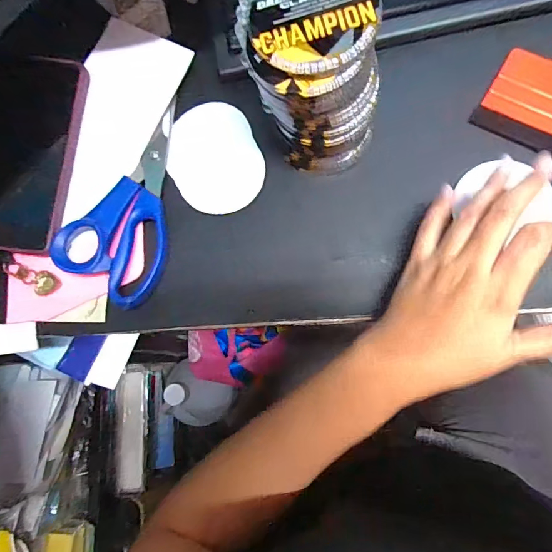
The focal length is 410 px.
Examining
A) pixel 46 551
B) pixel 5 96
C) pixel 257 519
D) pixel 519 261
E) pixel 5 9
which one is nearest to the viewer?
pixel 519 261

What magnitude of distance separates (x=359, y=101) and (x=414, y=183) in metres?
0.105

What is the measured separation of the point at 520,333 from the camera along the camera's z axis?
0.244m

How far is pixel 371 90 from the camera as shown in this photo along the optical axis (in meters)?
0.275

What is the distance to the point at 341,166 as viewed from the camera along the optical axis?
1.088 feet

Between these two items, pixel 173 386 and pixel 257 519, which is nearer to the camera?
pixel 257 519

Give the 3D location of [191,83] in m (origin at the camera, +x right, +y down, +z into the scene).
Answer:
(-0.073, -0.166, 0.364)

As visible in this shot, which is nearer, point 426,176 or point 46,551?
point 426,176

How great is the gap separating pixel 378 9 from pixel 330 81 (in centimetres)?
4.6

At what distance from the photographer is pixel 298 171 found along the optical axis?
13.45 inches

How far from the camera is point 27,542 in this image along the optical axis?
1.720 ft

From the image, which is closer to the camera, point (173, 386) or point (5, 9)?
point (5, 9)

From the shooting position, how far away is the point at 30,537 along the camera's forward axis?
52.8 centimetres

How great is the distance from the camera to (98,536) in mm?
625

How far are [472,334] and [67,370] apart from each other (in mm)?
441

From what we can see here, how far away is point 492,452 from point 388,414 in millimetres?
253

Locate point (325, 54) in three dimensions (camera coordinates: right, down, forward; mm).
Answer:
(28, -123, 232)

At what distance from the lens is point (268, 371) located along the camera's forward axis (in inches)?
30.55

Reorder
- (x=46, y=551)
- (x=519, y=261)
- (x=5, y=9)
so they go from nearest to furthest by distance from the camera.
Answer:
(x=519, y=261) → (x=5, y=9) → (x=46, y=551)

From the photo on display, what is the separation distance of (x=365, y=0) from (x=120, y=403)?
75.2 centimetres

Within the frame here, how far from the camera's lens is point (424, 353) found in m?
0.248

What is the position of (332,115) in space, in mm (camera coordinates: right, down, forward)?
(37, -104, 268)

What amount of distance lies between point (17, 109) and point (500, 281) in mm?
421
